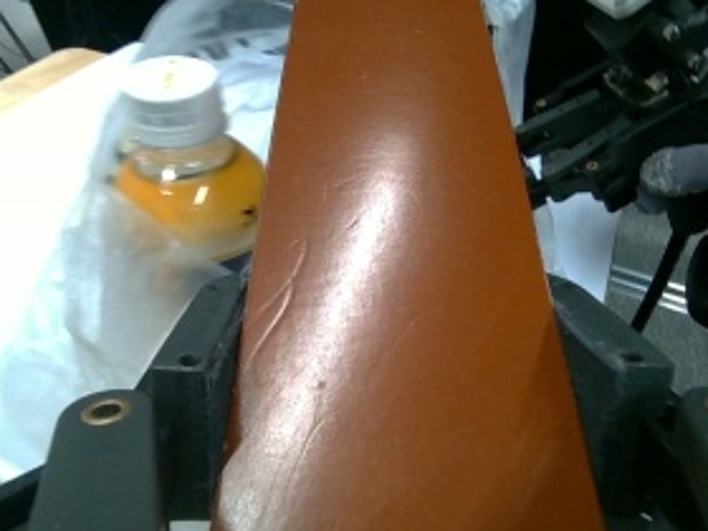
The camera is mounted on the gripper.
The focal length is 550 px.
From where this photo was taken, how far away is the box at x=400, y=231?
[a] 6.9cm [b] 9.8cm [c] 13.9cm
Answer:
b
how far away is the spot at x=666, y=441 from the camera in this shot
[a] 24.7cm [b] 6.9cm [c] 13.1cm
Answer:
b
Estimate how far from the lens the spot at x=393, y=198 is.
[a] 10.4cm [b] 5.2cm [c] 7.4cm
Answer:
a
